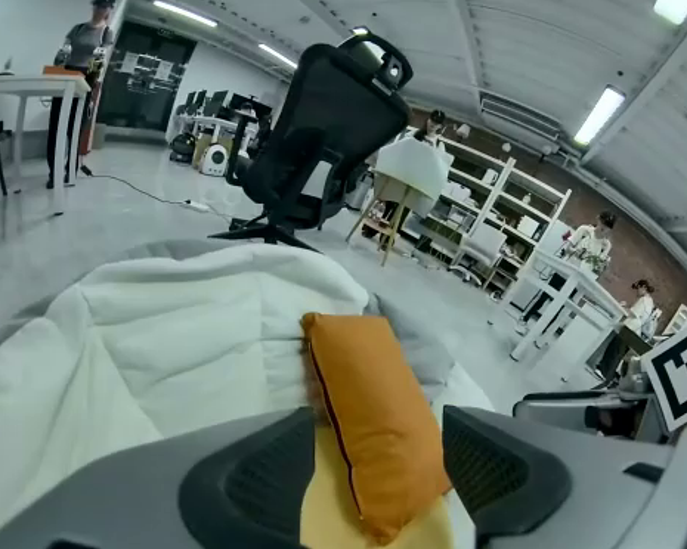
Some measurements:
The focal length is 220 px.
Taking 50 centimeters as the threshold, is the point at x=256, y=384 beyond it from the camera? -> nope
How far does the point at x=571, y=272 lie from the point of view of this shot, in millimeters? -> The camera is 996 millimeters from the point at x=571, y=272.
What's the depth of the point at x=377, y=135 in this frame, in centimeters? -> 86.0 centimeters, roughly.
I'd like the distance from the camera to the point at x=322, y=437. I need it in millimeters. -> Around 315 millimeters.
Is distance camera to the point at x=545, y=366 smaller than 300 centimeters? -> yep
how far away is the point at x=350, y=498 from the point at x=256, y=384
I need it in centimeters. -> About 21.8 centimeters.
